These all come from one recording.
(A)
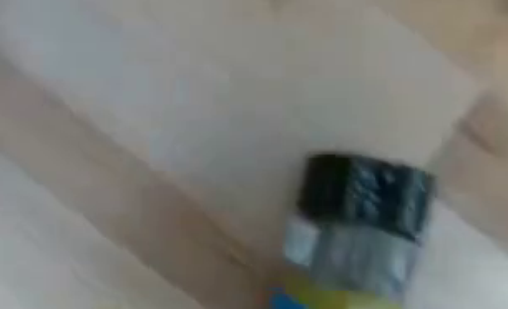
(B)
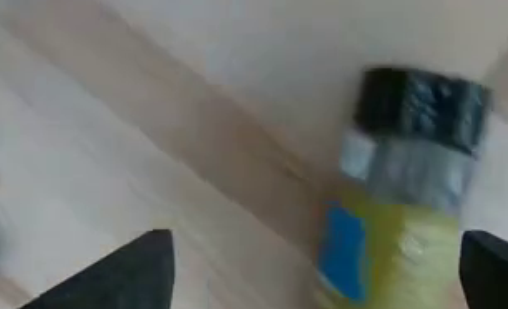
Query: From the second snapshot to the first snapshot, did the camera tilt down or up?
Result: up
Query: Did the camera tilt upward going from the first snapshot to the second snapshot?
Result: no
